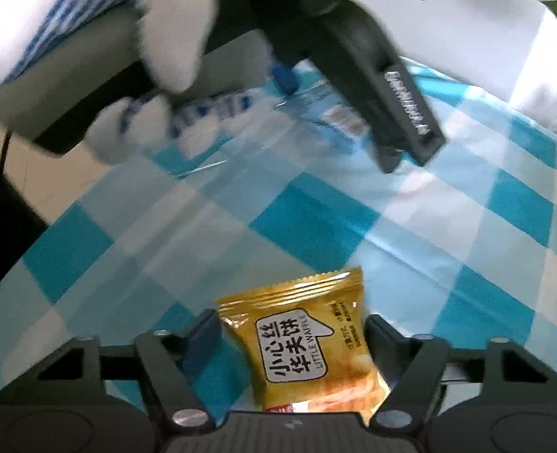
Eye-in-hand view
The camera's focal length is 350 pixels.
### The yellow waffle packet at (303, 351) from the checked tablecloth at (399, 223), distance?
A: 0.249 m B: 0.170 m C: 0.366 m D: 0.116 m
D

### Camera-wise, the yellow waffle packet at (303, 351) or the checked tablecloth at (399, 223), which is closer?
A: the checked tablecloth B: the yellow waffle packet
B

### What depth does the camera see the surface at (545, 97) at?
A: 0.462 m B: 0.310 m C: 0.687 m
B

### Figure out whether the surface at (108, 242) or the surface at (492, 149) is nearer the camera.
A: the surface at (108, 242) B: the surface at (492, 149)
A

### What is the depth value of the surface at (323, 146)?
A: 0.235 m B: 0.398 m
A

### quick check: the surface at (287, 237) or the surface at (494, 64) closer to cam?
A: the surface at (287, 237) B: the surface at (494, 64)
A

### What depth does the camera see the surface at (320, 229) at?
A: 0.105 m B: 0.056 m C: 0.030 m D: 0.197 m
D

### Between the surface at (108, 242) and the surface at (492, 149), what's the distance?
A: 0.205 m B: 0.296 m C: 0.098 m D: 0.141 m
B

